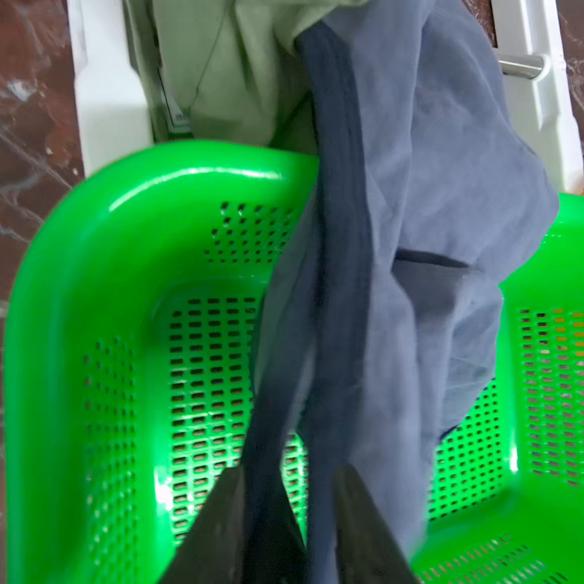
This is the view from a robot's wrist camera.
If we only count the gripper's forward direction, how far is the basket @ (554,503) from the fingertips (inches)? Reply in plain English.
The gripper's remaining advance to be level with the basket @ (554,503) is 4.4 in.

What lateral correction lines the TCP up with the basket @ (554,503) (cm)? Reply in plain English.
Measured sideways from the fingers, the position of the basket @ (554,503) is 21.8 cm to the right.

